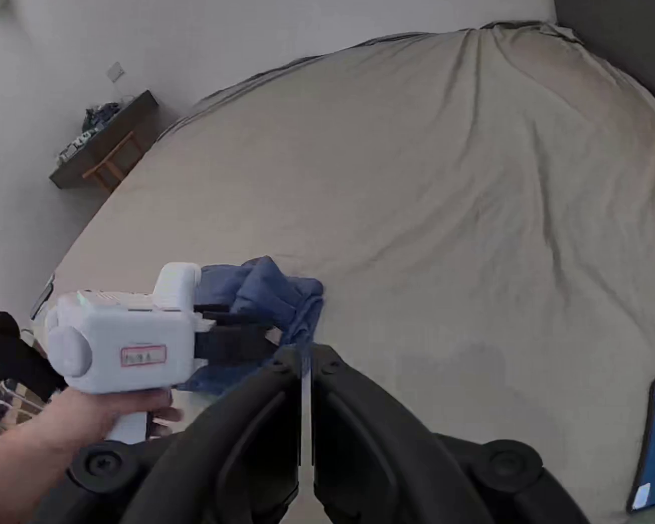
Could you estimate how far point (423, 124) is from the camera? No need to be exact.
53 centimeters
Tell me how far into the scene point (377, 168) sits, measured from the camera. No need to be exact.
49 centimeters
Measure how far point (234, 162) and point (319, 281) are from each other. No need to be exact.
49 centimeters
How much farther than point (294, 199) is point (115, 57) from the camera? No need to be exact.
62 centimeters
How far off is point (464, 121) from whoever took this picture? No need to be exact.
49 centimeters
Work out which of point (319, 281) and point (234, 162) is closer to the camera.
Point (319, 281)
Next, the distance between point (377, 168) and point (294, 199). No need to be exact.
16 centimeters
